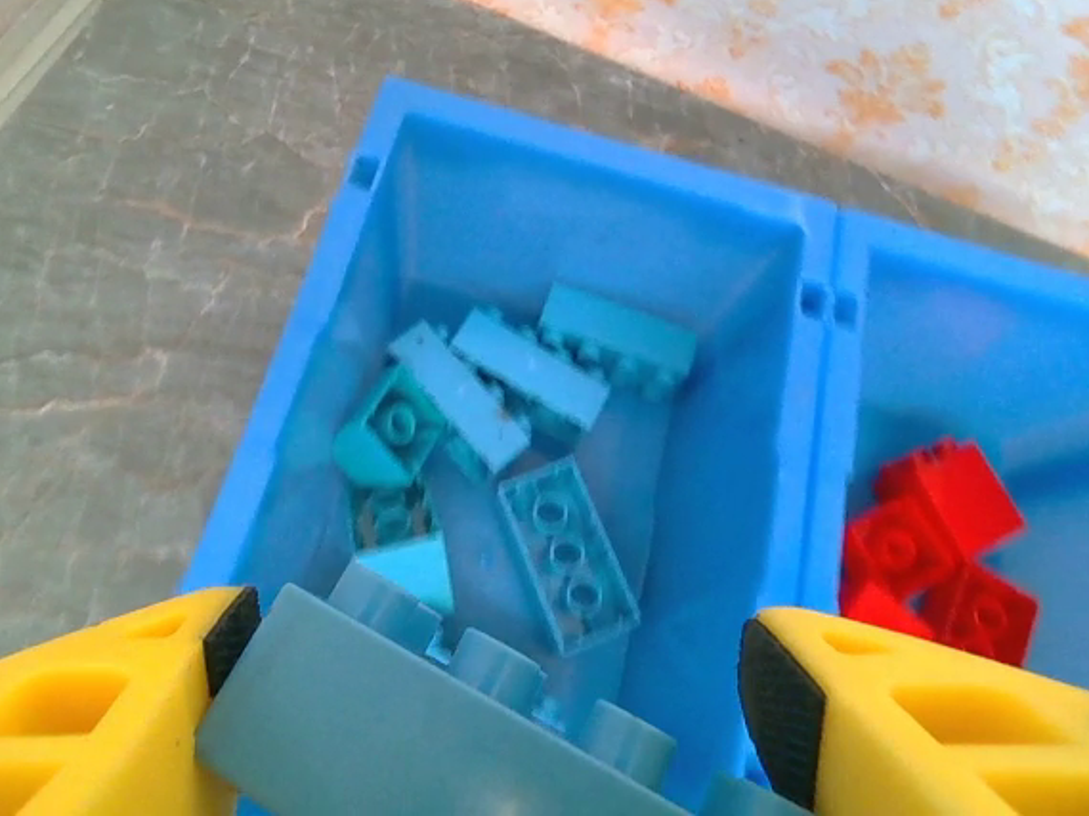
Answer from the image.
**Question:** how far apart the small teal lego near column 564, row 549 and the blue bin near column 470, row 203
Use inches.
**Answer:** Looks like 5.3in.

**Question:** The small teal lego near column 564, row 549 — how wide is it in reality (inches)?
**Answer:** Close to 1.3in.

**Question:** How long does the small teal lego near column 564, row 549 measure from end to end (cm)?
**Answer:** I'd put the small teal lego near column 564, row 549 at 6.7cm.

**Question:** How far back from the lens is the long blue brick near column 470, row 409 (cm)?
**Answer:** 28.4cm or so.

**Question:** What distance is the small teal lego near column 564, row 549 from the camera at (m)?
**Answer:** Estimated at 0.287m.

